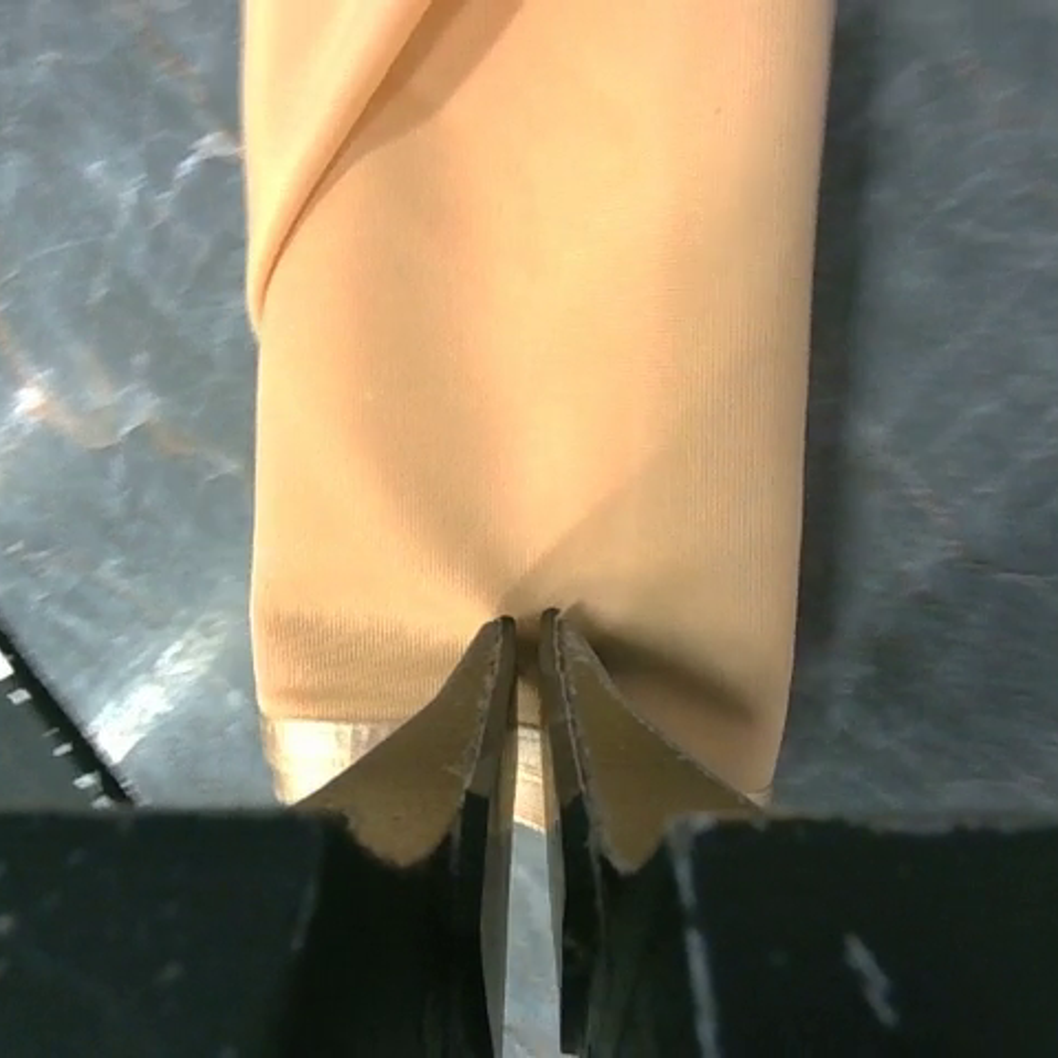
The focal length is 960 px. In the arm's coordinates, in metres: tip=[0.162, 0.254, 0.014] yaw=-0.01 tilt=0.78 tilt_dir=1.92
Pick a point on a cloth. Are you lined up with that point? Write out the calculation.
Cloth: at (534, 159)
Spot straight below the gripper: (548, 624)
Gap right in the picture ≈ 0.000 m
Gap up in the picture ≈ 0.072 m
Picture right, in the arm's axes = (cos(yaw), sin(yaw)) = (cos(-0.01), sin(-0.01)) = (1.000, -0.010)
Picture up, in the arm's axes = (-sin(yaw), cos(yaw)) = (0.010, 1.000)
Move = gap right · picture right + gap up · picture up = 0.000 · (1.000, -0.010) + 0.072 · (0.010, 1.000) = (0.001, 0.072) m
New position = tip + move = (0.162, 0.254) + (0.001, 0.072) = (0.163, 0.326) m
Distance to move = √(0.001² + 0.072²) = 0.072 m
Lined up (within 0.02 m)? 0.072 ≥ 0.02, so no
